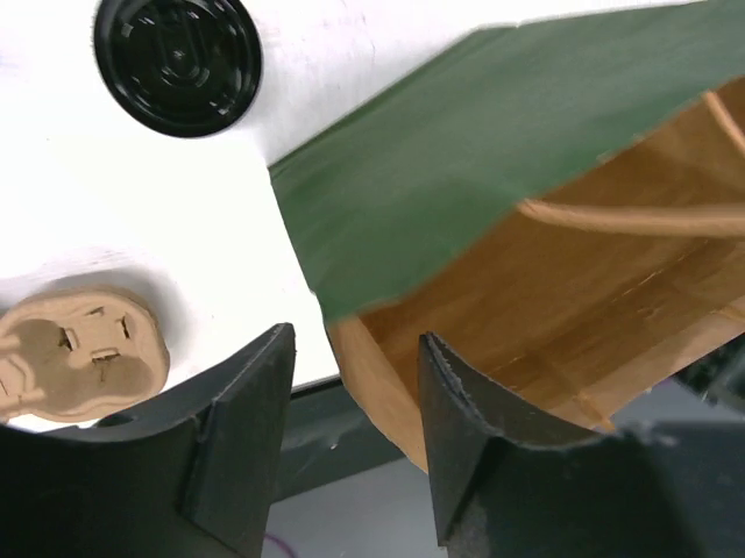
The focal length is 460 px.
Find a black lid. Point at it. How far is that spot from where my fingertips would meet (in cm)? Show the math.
Where the fingertips would meet: at (354, 337), depth ~ 14.9 cm
Black lid: at (179, 61), depth ~ 26.7 cm
Forward = object depth - fingertip depth = 26.7 - 14.9 = 11.8 cm
Right of the fingertips ~ -10.7 cm
Down from the fingertips ~ -14.9 cm
Total distance = sqrt(forward**2 + right**2 + down**2) = sqrt(11.8**2 + (-10.7)**2 + (-14.9)**2) = 21.8 cm
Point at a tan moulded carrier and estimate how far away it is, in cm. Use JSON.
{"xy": [84, 353], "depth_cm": 37.1}
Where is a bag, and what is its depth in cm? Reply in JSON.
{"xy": [580, 295], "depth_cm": 26.0}
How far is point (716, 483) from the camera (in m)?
0.030
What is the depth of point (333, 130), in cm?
35.7
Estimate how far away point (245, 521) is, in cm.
9.5
